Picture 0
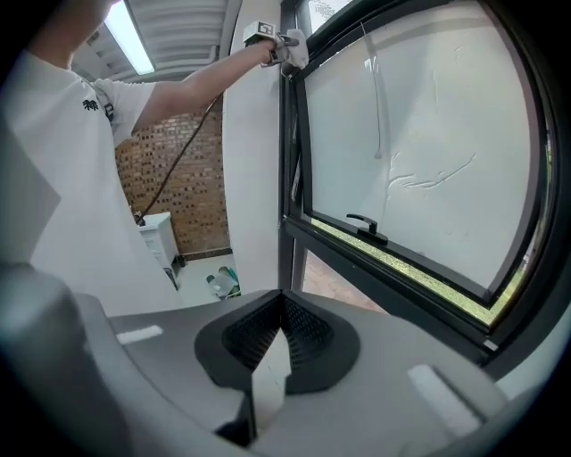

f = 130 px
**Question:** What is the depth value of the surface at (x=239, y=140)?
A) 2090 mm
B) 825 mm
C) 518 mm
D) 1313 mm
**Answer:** C

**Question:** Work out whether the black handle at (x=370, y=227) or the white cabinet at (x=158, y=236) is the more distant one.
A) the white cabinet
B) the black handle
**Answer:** A

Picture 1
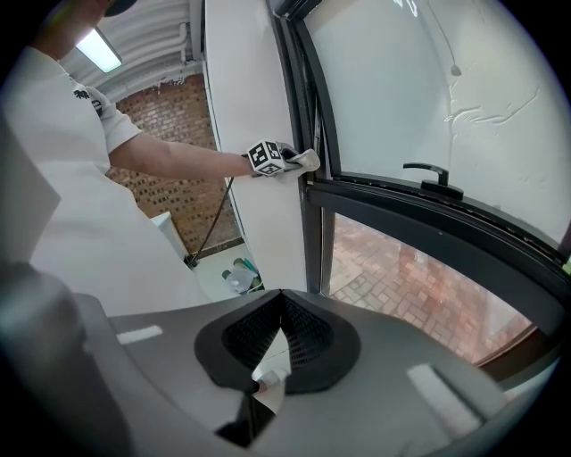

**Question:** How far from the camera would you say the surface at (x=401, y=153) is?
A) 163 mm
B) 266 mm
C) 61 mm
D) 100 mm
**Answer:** B

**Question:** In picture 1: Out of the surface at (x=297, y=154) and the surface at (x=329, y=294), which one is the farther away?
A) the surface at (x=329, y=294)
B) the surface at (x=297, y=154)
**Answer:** A

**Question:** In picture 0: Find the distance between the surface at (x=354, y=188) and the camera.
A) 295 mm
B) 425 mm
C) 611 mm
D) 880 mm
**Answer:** B

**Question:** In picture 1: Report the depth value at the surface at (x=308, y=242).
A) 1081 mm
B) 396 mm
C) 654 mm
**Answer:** C

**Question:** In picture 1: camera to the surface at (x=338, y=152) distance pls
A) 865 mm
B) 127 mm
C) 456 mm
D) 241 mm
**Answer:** C

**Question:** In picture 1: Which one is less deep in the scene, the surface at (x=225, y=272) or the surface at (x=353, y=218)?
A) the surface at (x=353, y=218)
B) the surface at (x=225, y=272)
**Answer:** A

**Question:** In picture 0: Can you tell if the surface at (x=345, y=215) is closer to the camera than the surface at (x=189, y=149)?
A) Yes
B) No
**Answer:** A

